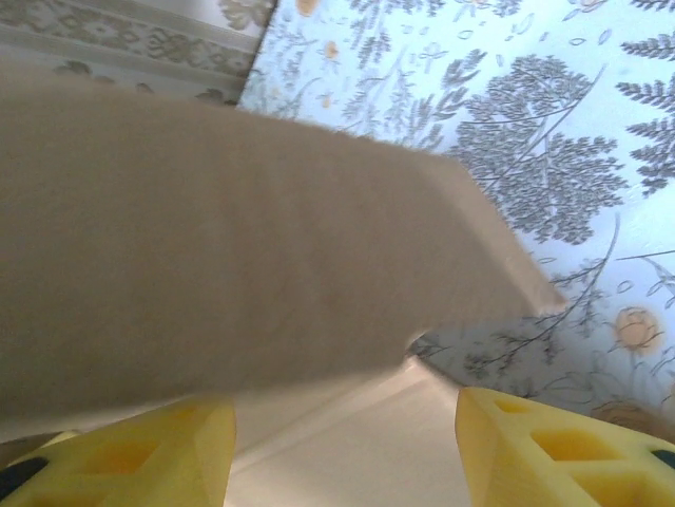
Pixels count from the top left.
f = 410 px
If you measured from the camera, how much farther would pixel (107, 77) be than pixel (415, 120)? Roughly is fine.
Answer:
About 0.12m.
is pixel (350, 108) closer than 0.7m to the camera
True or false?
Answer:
True.
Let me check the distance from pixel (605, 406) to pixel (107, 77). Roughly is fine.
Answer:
About 0.49m.
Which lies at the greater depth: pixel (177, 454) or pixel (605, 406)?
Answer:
Pixel (605, 406).
